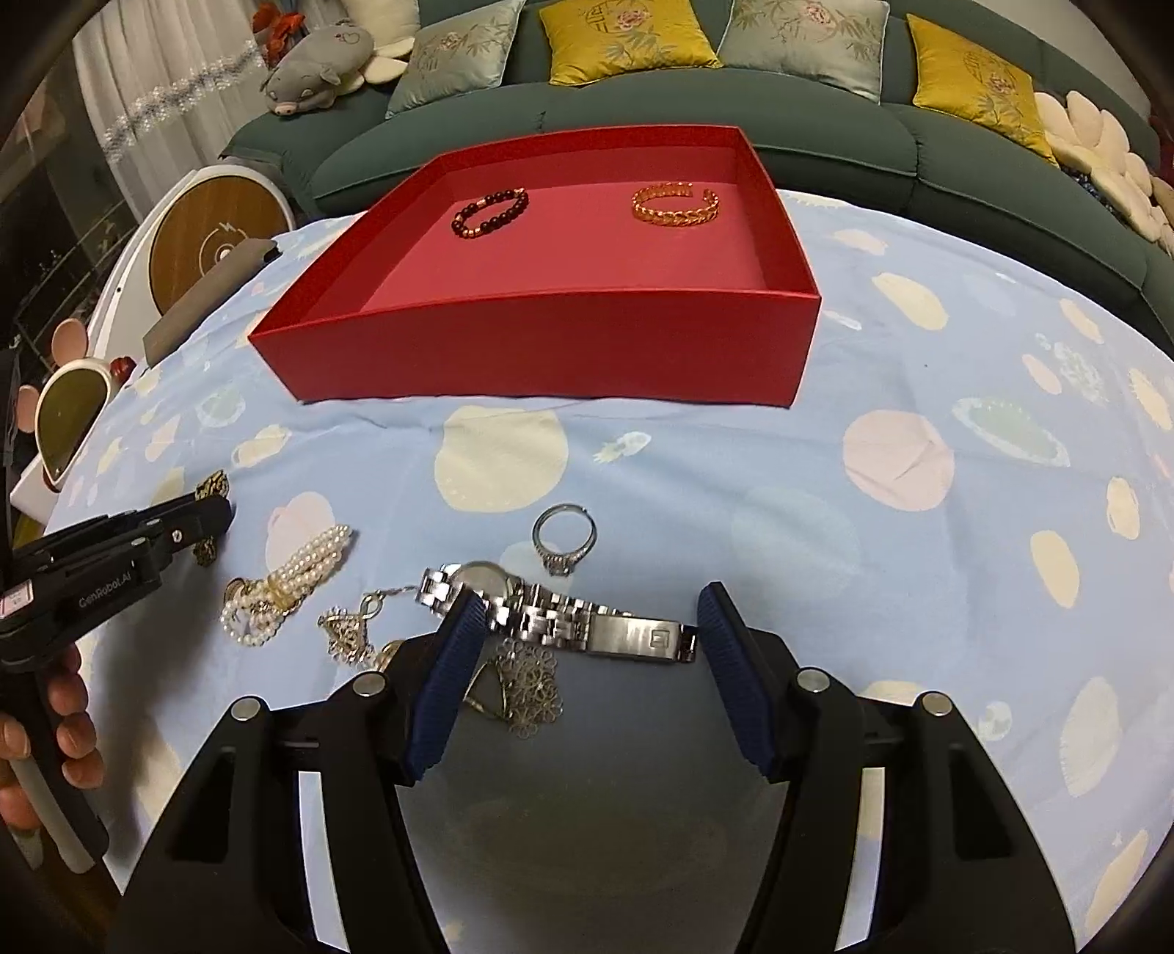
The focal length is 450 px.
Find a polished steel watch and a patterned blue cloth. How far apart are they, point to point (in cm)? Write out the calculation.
Polished steel watch: at (523, 610), depth ≈ 12.3 cm
Patterned blue cloth: at (955, 511), depth ≈ 11.9 cm
Offset in the image plane ≈ 14.9 cm
Depth offset = 12.3 - 11.9 = 0.4 cm
Distance = √(offset in the image plane² + depth offset²) = √(14.9² + 0.4²) = 14.9 cm
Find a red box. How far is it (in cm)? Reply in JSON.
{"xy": [580, 299], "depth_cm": 12.9}
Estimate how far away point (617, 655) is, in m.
0.116
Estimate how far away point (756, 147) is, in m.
0.571
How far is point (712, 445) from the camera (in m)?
0.149
